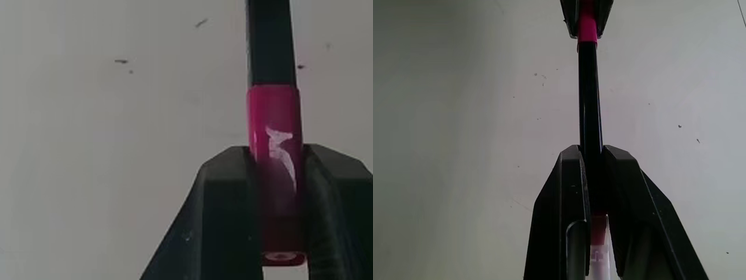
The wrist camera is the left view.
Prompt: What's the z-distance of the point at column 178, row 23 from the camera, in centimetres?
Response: 21.3 cm

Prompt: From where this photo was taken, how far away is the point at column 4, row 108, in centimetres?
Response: 22.0 cm

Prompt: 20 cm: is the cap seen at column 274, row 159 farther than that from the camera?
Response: no

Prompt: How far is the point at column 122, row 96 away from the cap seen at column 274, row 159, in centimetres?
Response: 11.7 cm

